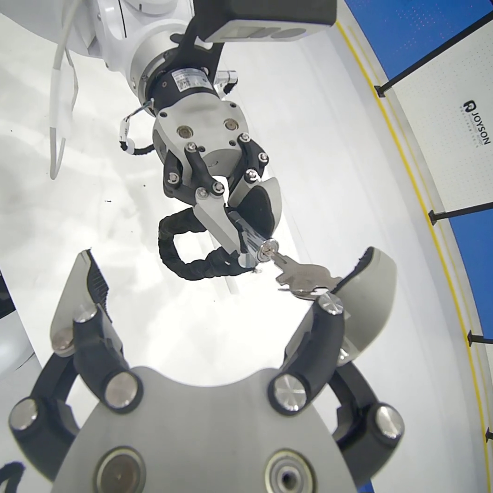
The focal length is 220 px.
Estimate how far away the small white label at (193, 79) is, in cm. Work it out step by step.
Actual size ≈ 2.8 cm
Edges: (174, 81), (207, 78)
Size in the image = √((207 − 174)² + (81 − 78)²) = 33 px
Depth = focal length × actual size ÷ size in the image = 220 × 2.8 ÷ 33 = 18.7 cm
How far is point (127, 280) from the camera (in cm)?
45.4
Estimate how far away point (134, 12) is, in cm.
17.3
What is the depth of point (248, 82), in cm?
143.7
